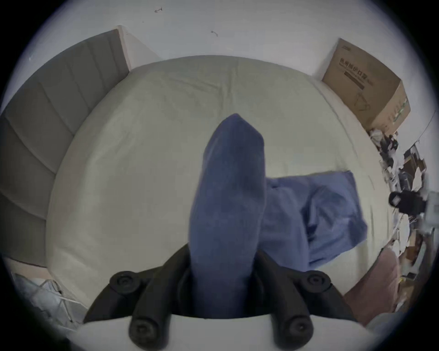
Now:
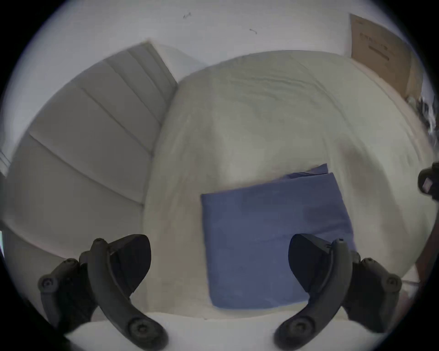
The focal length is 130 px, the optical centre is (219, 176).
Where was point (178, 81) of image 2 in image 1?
[130, 69]
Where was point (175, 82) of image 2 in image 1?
[126, 70]
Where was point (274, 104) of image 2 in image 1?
[157, 105]
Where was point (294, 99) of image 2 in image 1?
[179, 101]
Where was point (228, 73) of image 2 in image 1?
[162, 71]
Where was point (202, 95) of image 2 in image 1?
[126, 89]
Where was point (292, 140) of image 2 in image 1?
[139, 139]
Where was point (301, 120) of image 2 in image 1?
[163, 122]
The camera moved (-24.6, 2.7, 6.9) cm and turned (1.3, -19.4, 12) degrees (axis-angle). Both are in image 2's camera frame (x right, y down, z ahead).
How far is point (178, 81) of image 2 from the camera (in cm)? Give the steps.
In image 1: (130, 69)
Lens distortion: too large to triangulate
Depth ≈ 69.4 cm
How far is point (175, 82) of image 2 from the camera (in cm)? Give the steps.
In image 1: (126, 70)
Lens distortion: too large to triangulate
Depth ≈ 59.9 cm
